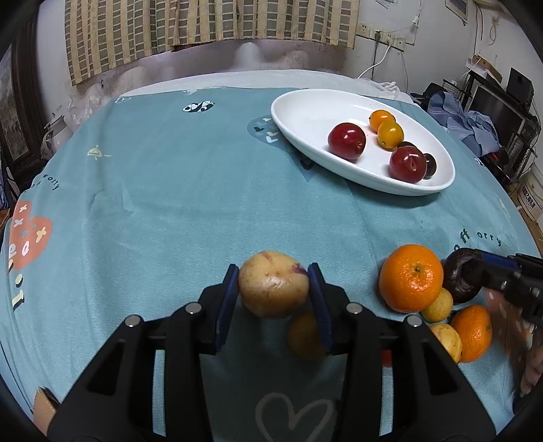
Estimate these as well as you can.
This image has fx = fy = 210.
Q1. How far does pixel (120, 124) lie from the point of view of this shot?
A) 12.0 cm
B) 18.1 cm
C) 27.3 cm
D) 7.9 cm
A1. C

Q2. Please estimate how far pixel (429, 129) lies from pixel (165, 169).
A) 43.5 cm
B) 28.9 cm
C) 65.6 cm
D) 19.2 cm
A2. A

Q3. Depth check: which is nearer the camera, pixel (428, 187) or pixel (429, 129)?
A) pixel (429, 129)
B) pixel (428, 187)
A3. B

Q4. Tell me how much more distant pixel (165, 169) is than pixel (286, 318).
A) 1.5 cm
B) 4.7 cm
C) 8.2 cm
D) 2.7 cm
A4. C

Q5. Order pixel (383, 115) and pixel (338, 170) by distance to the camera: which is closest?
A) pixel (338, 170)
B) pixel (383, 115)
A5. A

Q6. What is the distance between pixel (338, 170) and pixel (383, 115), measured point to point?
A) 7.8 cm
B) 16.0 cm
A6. B

